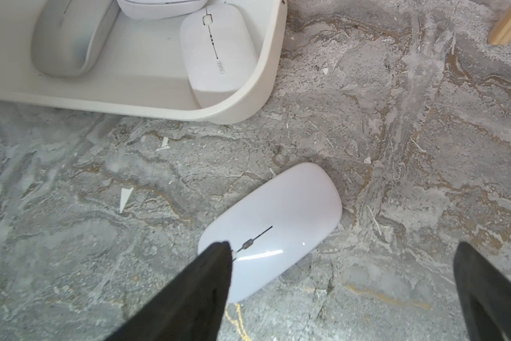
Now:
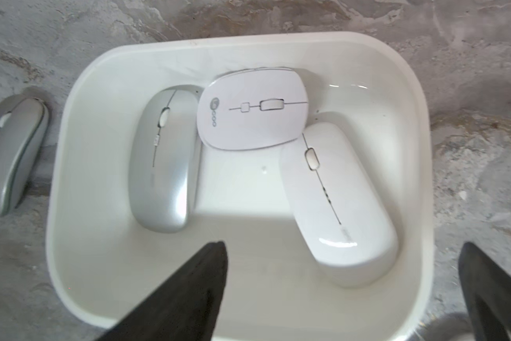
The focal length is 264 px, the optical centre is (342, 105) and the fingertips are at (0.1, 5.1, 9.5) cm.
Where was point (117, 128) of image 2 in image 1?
out of view
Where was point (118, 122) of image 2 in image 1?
out of view
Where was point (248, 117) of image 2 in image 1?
out of view
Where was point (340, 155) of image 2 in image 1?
[232, 21]
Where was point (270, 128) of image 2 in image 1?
out of view
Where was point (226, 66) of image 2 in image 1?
out of view
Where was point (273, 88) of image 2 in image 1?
out of view
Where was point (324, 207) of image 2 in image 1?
[208, 47]
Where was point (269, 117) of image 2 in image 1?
out of view
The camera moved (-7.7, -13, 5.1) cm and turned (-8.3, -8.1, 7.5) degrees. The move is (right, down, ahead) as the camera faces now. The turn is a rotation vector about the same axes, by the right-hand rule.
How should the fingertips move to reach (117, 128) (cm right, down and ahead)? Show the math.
Match in image 1: out of view, so can't triangulate
Estimated depth ≈ 20.4 cm
Right of the camera = (x − centre x) × depth ÷ focal length = (117 − 342) × 20.4 ÷ 264 = -17.4 cm
Down from the camera = (y − centre y) × depth ÷ focal length = (128 − 105) × 20.4 ÷ 264 = 1.8 cm
Offset = (right, down, depth) − fingertips = (-17.4, 1.8, 20.4) − (0.1, 5.1, 9.5) = (-17.5, -3.3, 10.9) cm
Is that point where the fingertips would close? no
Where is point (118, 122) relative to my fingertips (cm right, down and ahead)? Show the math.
Match in image 1: out of view, so can't triangulate
Estimated depth ≈ 20.4 cm
Right of the camera = (x − centre x) × depth ÷ focal length = (118 − 342) × 20.4 ÷ 264 = -17.3 cm
Down from the camera = (y − centre y) × depth ÷ focal length = (122 − 105) × 20.4 ÷ 264 = 1.3 cm
Offset = (right, down, depth) − fingertips = (-17.3, 1.3, 20.4) − (0.1, 5.1, 9.5) = (-17.4, -3.8, 10.9) cm
Is that point where the fingertips would close? no
